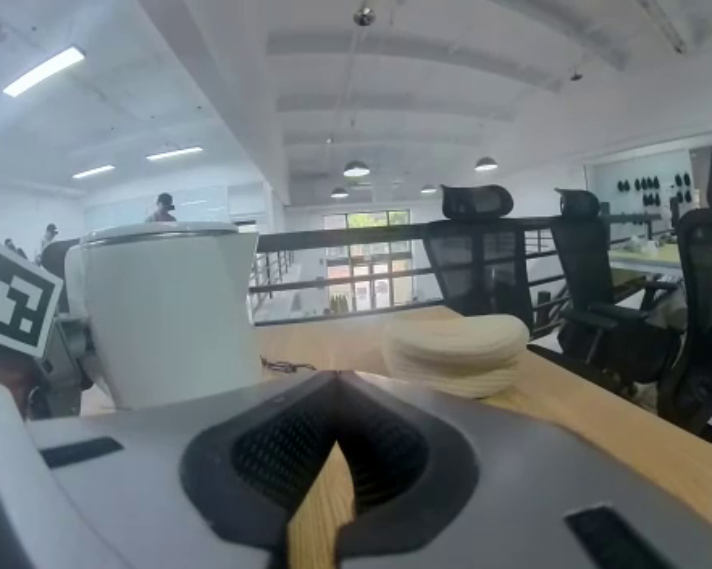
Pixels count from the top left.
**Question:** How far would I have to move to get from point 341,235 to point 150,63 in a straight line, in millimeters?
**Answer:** Straight line: 4057 millimeters.

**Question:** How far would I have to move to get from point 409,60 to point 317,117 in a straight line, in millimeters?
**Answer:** Straight line: 2181 millimeters.

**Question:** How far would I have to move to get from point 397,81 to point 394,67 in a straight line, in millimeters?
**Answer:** Straight line: 440 millimeters.

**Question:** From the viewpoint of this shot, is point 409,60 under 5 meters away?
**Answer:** Yes

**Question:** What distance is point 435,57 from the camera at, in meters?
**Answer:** It's 2.686 meters away.

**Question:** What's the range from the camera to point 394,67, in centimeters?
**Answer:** About 299.8 centimeters.

